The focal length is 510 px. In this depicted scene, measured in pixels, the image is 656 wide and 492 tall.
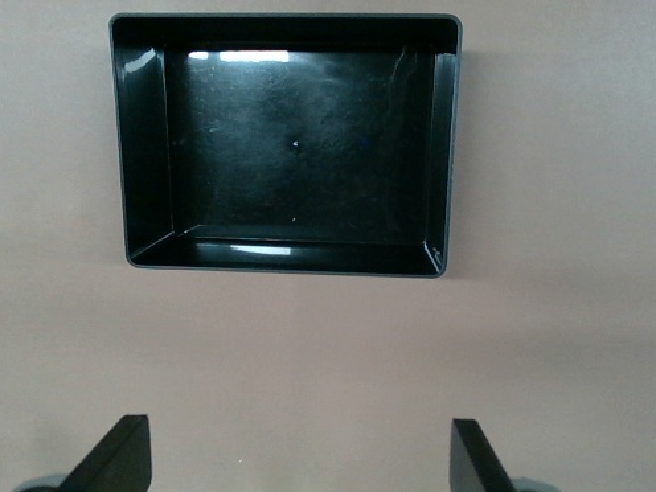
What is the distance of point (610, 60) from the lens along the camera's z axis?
527 mm

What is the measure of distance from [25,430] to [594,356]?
2.460 ft

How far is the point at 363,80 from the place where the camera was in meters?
0.557

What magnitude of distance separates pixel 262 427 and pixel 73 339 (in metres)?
0.270

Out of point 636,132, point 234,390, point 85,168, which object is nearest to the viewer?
point 636,132

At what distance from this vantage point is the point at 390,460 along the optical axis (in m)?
0.661

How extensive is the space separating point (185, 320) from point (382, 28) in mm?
411

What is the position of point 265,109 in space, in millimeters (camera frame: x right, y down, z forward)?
(-70, -154, 577)

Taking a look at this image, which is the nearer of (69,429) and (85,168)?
(85,168)

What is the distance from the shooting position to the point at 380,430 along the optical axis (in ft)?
2.141

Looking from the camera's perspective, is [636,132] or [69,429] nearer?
[636,132]

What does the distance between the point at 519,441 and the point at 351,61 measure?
0.503 m

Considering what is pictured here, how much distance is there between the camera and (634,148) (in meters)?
0.544

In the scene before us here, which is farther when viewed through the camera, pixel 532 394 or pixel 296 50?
pixel 532 394

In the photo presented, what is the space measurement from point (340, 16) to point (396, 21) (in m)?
0.052

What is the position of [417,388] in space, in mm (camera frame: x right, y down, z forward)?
(111, 177, 635)

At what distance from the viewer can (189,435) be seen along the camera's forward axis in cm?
68.1

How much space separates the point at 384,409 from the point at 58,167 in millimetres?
495

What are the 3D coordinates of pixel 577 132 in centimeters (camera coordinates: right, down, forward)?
(27.1, -12.3, 54.7)

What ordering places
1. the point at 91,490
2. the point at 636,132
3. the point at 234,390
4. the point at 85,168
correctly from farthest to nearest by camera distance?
the point at 234,390, the point at 85,168, the point at 636,132, the point at 91,490

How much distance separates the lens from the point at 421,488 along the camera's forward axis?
66.7cm

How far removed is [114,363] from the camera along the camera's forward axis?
2.189ft

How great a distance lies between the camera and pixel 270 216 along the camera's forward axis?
0.605 m
